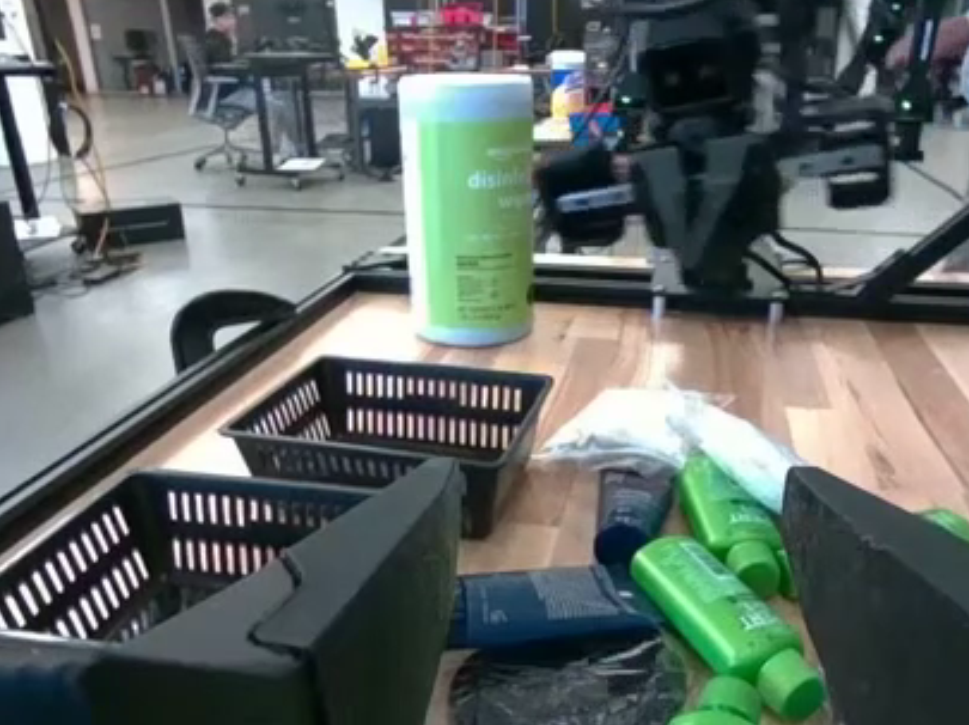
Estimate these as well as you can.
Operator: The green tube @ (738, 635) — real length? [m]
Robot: 0.101 meters.
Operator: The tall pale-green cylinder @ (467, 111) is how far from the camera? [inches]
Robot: 23.3 inches.
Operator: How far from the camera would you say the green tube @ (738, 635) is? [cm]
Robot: 30.9 centimeters.
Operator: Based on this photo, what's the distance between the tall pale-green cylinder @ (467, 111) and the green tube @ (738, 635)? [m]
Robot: 0.440 meters.
